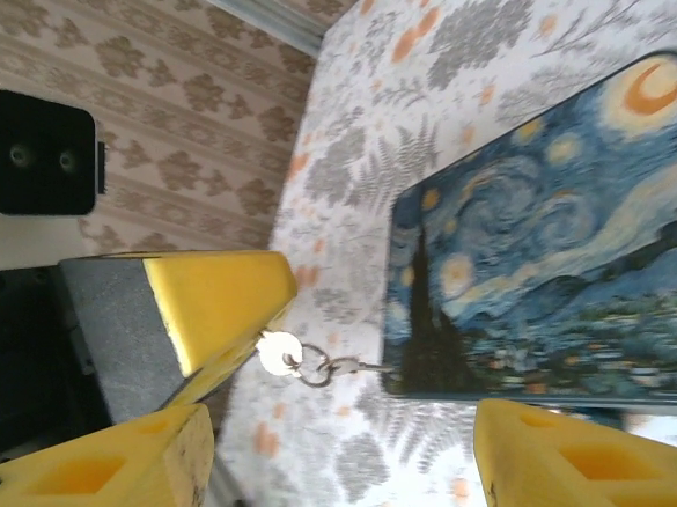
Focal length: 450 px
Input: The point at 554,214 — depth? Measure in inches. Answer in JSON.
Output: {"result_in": 7.4}
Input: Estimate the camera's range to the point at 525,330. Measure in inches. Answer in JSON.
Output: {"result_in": 7.3}
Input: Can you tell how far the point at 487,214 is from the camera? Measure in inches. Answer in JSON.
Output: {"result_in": 8.7}
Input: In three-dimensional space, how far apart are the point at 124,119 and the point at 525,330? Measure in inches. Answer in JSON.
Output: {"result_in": 27.9}
